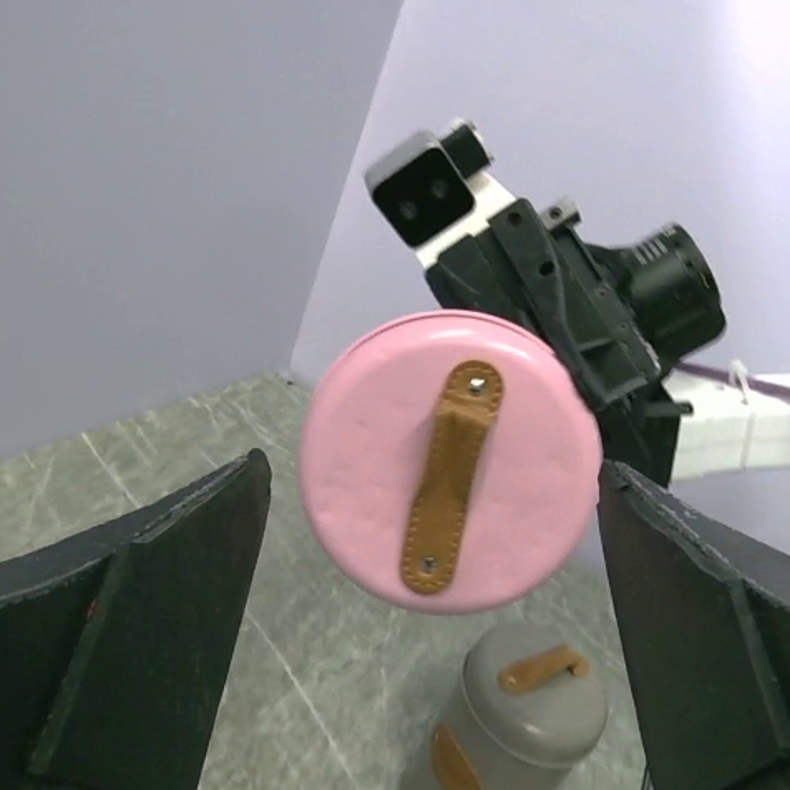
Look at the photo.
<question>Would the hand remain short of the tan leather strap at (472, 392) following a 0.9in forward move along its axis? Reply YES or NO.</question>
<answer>YES</answer>
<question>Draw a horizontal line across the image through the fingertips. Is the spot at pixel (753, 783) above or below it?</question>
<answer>In the image, the spot at pixel (753, 783) is below the fingertips.</answer>
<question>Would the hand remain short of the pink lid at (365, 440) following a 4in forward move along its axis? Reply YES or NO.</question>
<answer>NO</answer>
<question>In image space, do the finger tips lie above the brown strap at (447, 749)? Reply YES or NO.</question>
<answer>YES.</answer>
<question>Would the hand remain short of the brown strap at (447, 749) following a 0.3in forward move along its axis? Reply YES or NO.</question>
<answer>YES</answer>
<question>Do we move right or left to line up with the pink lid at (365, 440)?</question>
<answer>It's left for the pink lid at (365, 440).</answer>
